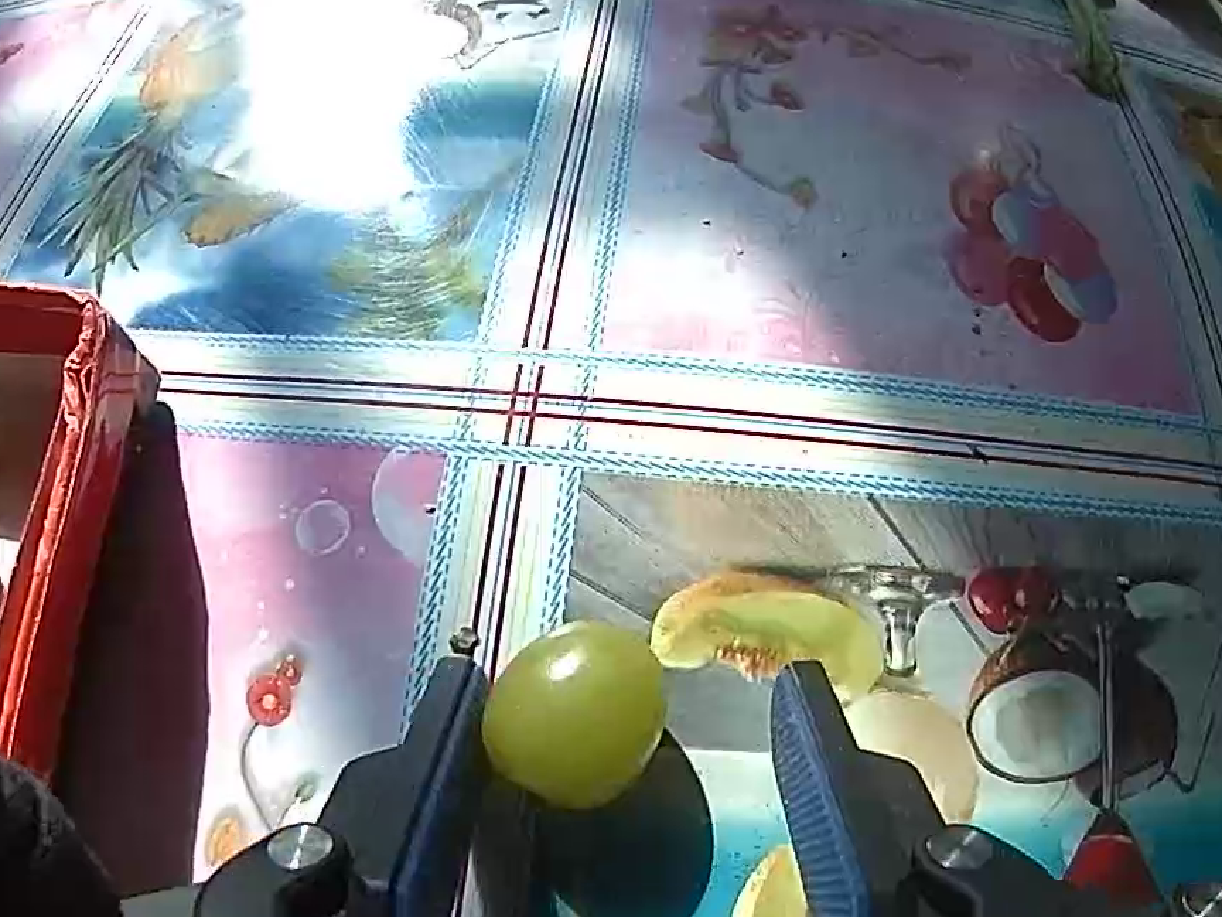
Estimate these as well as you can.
The span of the green grape seen at <573, 715> from edge to edge is 2.3cm.
The green grape seen at <573, 715> sits 10.7cm from the camera.
